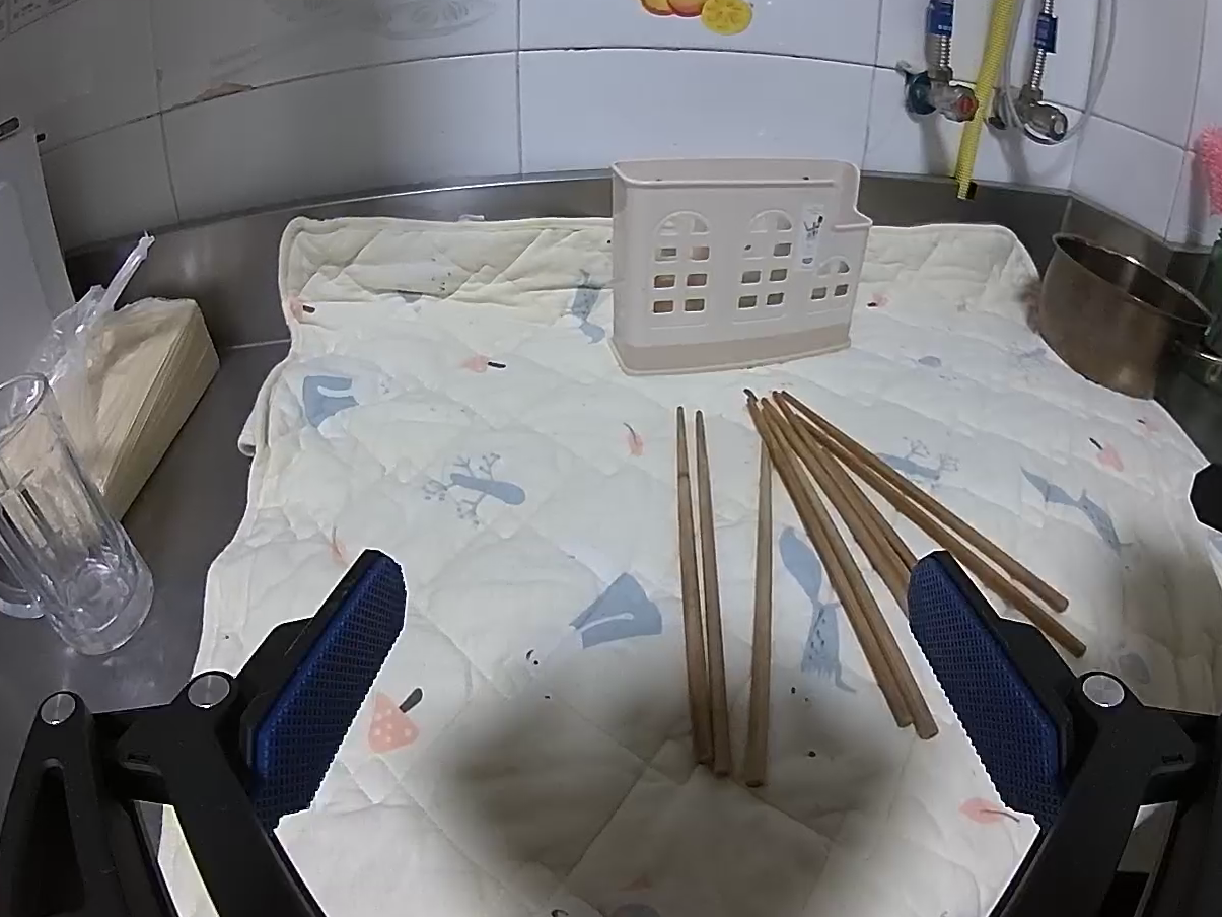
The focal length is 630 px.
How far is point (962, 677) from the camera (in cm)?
8.2
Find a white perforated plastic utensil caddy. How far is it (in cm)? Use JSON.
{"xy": [737, 263], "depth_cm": 42.1}
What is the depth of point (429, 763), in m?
0.202
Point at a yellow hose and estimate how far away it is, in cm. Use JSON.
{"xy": [996, 52], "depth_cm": 50.5}
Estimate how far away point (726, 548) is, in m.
0.316
